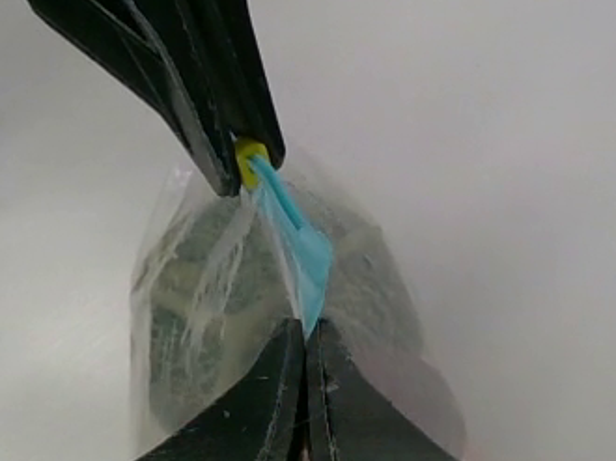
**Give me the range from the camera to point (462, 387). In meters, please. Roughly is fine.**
0.43 m

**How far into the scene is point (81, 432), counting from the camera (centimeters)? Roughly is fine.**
43 cm

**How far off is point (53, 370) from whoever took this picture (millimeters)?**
447 mm

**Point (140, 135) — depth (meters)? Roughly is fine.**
0.53 m

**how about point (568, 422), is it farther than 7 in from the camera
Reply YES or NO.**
YES

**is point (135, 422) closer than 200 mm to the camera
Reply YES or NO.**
NO

